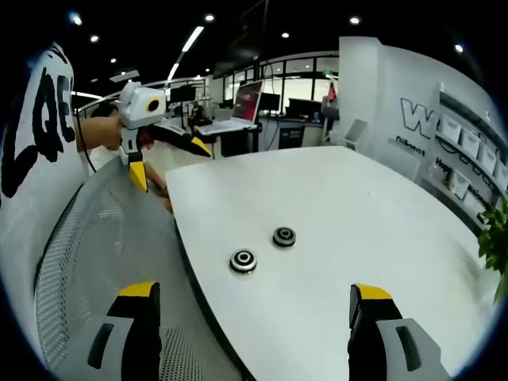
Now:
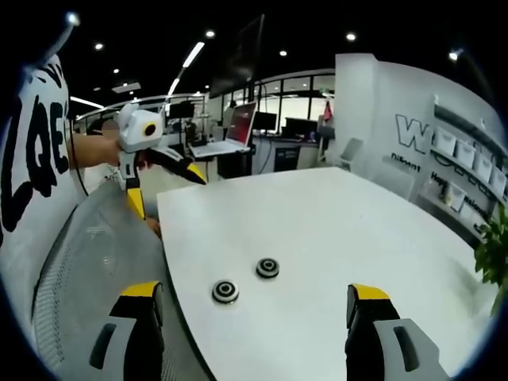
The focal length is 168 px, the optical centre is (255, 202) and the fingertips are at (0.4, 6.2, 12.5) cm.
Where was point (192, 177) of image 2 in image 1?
[197, 150]
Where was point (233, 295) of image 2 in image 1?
[252, 264]
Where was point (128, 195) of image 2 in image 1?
[131, 169]
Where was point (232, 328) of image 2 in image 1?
[251, 298]
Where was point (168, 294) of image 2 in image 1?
[181, 267]
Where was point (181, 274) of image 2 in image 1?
[195, 246]
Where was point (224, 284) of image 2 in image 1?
[242, 253]
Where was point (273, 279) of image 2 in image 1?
[290, 247]
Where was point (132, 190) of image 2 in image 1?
[135, 163]
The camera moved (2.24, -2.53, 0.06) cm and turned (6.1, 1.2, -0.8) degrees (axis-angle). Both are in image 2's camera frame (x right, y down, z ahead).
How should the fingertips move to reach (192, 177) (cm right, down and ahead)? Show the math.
In image 1: (197, 150)
Lens distortion: too large to triangulate
Depth ≈ 26.6 cm
Right of the camera ≈ -10.6 cm
Down from the camera ≈ -4.2 cm
Offset = (right, down, depth) − fingertips = (-10.6, -4.2, 26.6) − (0.4, 6.2, 12.5) = (-11.0, -10.4, 14.1) cm
Between the fingers? no
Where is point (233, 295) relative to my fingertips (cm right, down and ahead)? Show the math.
In image 1: (252, 264)
Lens distortion: too large to triangulate
Depth ≈ 23.4 cm
Right of the camera ≈ -3.4 cm
Down from the camera ≈ 14.6 cm
Offset = (right, down, depth) − fingertips = (-3.4, 14.6, 23.4) − (0.4, 6.2, 12.5) = (-3.8, 8.4, 10.9) cm
Between the fingers? no
